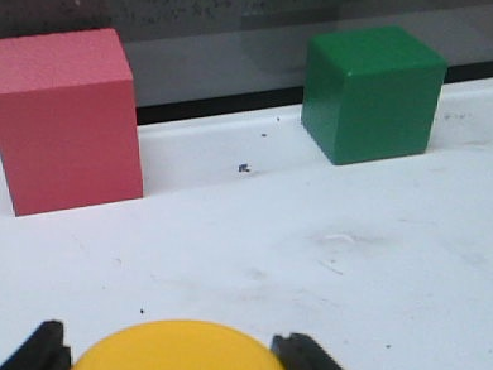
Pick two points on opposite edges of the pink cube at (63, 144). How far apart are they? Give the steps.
True size: about 8.0 cm
Opposite edges: (52, 35), (70, 206)
Size in pixels = sqrt((70 - 52)^2 + (206 - 35)^2) = 172 px
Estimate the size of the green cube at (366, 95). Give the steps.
True size: about 6.4 cm
Opposite edges: (305, 95), (438, 95)
Size in pixels = 438 - 305 = 133 px
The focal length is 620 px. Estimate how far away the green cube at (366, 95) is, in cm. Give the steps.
Distance = focal length * true size / size in pixels = 620 * 6.4 / 133 = 29.8 cm
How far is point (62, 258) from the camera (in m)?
0.256
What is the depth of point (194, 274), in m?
0.245
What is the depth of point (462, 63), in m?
0.369
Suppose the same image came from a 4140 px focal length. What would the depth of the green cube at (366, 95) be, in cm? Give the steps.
Distance = focal length * true size / size in pixels = 4140 * 6.4 / 133 = 199.2 cm
